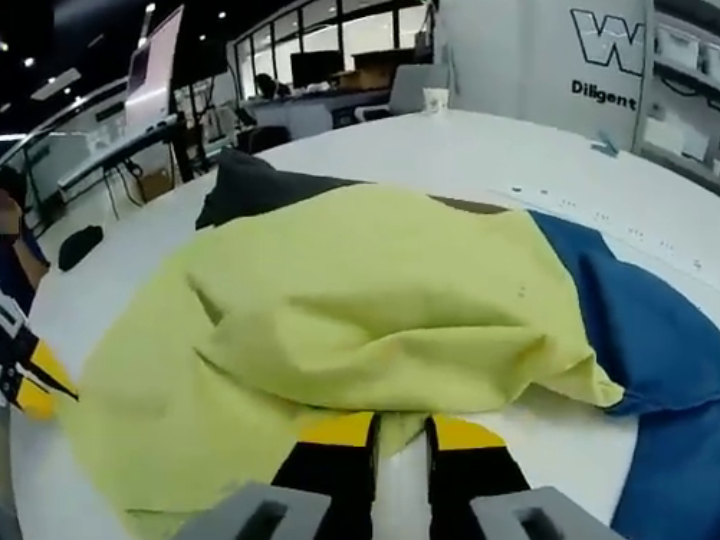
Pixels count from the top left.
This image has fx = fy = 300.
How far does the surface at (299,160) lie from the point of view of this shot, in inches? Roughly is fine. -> 19 inches
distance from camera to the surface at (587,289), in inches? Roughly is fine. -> 6 inches
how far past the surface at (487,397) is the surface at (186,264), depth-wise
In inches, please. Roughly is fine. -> 4 inches
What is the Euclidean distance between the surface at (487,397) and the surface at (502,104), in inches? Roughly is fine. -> 97 inches
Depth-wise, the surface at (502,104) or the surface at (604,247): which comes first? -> The surface at (604,247)
